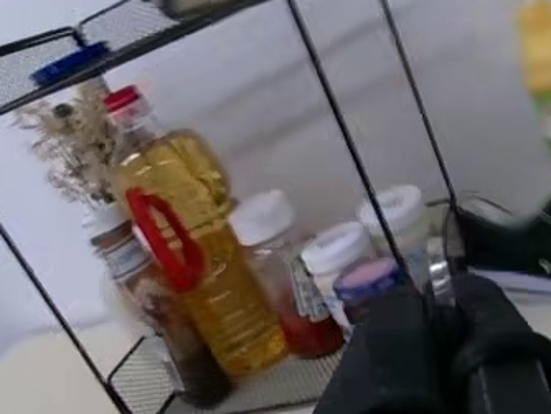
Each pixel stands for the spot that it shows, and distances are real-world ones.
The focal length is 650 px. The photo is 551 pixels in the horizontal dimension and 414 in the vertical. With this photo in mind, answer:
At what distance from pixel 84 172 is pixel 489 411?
52.8 cm

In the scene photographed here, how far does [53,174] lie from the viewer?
57.5 centimetres

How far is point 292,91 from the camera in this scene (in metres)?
0.665

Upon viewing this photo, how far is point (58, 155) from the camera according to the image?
57.7 cm

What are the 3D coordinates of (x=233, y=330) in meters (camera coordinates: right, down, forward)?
(-0.036, 0.111, 0.587)

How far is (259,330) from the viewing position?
59.2 centimetres

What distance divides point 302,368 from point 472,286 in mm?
503

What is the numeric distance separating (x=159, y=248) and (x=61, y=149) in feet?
0.387

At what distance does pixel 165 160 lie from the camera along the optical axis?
55.1 cm

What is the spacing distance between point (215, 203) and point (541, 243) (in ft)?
0.882

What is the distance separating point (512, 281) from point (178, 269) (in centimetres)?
27.4

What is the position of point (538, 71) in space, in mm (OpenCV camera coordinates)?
(198, -103, 477)

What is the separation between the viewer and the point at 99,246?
1.778ft

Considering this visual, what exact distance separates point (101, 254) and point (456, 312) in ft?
1.623

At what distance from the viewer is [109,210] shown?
54.1 centimetres

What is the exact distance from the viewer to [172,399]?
62.5cm

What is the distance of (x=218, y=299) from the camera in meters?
0.577

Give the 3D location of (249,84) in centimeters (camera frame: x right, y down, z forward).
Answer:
(-2.4, -12.3, 68.0)
